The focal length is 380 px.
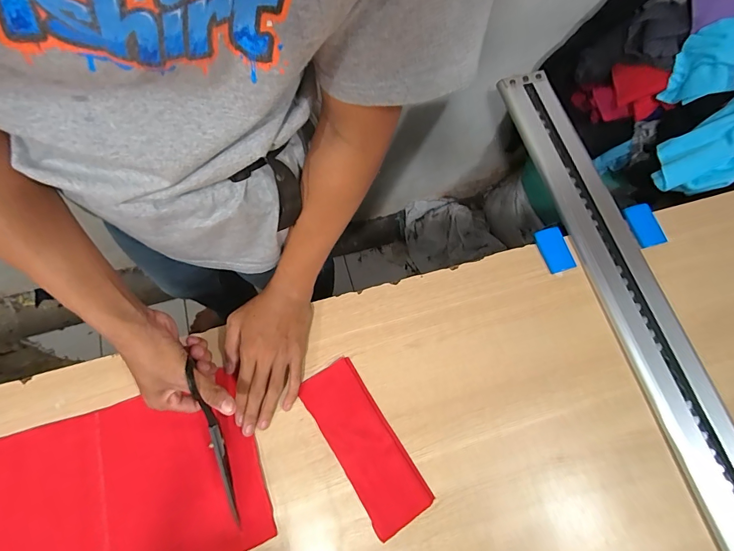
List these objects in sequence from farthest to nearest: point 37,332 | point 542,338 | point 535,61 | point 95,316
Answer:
1. point 37,332
2. point 535,61
3. point 542,338
4. point 95,316

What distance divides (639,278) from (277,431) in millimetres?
554

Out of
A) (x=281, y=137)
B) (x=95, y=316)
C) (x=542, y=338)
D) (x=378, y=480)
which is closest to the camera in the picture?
(x=281, y=137)

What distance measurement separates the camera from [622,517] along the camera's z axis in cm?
46.5

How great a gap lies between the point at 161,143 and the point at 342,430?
39.0 centimetres

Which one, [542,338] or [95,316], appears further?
[542,338]

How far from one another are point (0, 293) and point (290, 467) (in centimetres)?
142.3

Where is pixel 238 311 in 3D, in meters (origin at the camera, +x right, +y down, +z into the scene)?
(-0.173, 0.048, 0.507)

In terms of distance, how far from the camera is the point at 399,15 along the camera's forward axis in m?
0.232

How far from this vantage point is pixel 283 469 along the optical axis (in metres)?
0.482

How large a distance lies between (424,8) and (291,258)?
1.015 ft

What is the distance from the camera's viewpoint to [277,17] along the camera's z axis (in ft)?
0.723

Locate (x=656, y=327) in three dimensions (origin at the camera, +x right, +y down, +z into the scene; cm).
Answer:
(40.5, 7.3, 52.6)

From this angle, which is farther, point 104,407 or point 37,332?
point 37,332

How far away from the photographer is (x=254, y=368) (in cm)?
48.3

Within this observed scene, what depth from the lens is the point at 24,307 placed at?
4.283 feet

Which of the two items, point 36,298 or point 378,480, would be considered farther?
point 36,298

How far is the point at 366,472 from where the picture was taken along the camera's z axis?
48.1 centimetres

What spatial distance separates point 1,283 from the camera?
1255 mm

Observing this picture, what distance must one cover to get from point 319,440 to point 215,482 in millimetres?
141

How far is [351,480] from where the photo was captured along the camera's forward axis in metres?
0.479

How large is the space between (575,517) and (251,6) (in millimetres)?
608

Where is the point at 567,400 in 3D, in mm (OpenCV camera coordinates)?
(274, 171, 515)
